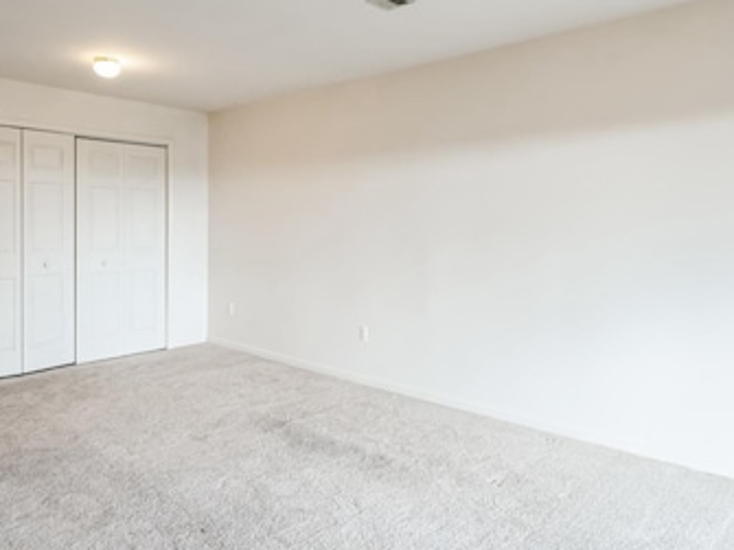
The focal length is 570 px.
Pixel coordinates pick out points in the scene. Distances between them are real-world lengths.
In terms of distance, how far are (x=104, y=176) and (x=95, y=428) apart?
2587 mm

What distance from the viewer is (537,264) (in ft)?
12.7

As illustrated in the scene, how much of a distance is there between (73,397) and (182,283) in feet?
6.47

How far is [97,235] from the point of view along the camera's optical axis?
5.09m

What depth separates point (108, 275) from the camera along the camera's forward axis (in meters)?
5.21

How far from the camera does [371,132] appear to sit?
4.64 meters

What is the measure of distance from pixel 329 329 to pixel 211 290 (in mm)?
1721

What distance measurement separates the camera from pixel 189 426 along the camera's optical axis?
3.64m

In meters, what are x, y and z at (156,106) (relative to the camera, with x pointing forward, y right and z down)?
(5.42, -2.15, -1.72)

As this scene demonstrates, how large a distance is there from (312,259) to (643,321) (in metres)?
2.65

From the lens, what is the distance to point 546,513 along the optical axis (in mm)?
2814

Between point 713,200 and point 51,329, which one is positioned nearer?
point 713,200

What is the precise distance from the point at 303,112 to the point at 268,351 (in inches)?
90.3

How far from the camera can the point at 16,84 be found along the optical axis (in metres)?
4.35

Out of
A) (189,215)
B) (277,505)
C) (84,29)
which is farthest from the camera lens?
(189,215)

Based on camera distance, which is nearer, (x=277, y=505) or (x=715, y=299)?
(x=277, y=505)

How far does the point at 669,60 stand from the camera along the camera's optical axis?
328cm

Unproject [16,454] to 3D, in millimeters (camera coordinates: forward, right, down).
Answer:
(3064, -1965, 992)

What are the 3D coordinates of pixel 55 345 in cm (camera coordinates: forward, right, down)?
(486, -279, 62)

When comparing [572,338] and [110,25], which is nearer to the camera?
[110,25]

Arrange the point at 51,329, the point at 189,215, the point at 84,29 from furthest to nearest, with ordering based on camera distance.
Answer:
the point at 189,215 → the point at 51,329 → the point at 84,29

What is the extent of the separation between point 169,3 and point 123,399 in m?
2.77

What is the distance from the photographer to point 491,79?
3948mm
